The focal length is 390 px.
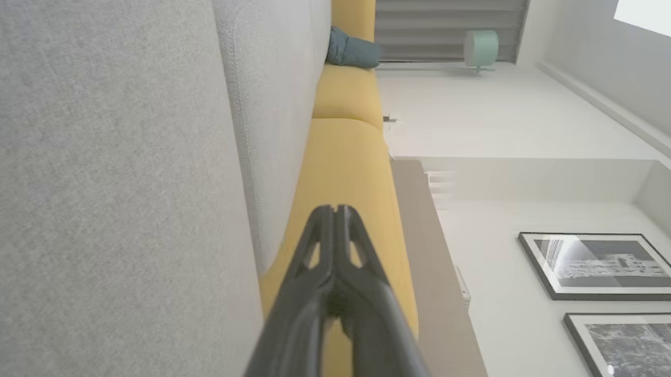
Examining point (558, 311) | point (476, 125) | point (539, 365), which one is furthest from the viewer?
point (476, 125)

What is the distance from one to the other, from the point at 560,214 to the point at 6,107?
2361 millimetres

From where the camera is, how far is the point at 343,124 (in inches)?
65.40

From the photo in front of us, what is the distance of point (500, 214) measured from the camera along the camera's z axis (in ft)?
6.877

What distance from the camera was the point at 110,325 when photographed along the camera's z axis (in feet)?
0.663

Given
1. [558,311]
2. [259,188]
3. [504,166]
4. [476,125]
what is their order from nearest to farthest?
[259,188] → [558,311] → [504,166] → [476,125]

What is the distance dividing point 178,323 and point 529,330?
1508 mm

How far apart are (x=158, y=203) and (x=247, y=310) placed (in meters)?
0.265

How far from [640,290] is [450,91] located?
73.02 inches

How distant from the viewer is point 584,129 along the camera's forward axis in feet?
7.931

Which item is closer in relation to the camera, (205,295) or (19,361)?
(19,361)

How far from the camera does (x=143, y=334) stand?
232 mm

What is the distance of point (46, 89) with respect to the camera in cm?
15.6

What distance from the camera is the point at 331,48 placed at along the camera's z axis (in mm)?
2360

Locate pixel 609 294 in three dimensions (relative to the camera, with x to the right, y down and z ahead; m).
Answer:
(1.112, 0.430, 1.581)

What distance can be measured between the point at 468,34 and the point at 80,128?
3441mm

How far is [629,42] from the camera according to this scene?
8.303ft

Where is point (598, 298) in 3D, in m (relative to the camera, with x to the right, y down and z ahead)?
(1.065, 0.448, 1.581)

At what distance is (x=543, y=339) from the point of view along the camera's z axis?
1.424 metres

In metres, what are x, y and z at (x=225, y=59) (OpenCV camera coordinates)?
(-0.163, -0.191, 0.570)

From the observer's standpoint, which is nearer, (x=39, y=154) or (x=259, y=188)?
(x=39, y=154)

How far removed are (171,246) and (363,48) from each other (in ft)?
7.806
